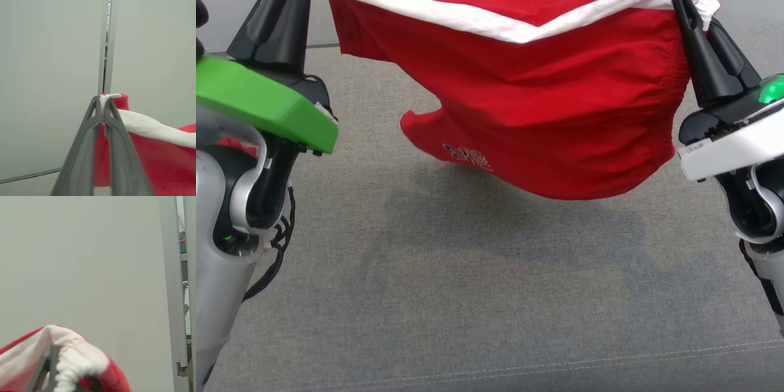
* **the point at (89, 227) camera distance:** 751 mm.
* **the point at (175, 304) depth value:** 705 mm.
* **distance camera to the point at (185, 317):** 701 mm.
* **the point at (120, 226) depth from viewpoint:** 728 mm.
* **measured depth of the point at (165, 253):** 702 mm.
